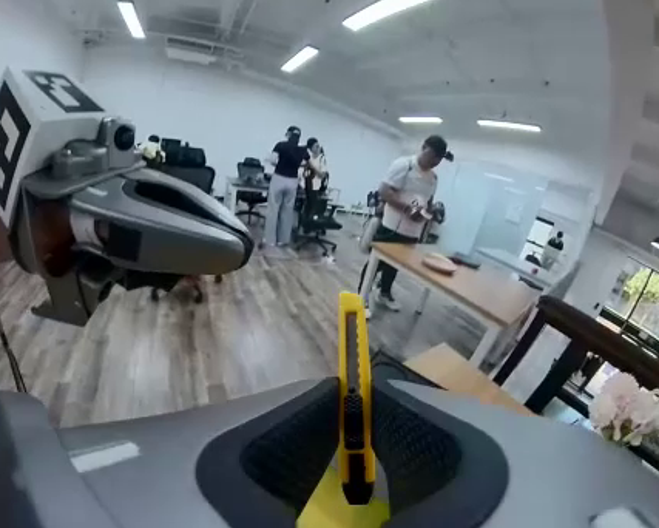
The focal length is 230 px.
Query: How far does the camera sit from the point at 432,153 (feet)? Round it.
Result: 6ft
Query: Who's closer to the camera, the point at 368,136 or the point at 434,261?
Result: The point at 434,261
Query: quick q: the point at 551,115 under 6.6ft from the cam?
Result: No
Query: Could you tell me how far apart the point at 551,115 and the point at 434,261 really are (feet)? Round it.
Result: 16ft
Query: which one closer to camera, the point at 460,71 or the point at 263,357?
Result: The point at 263,357
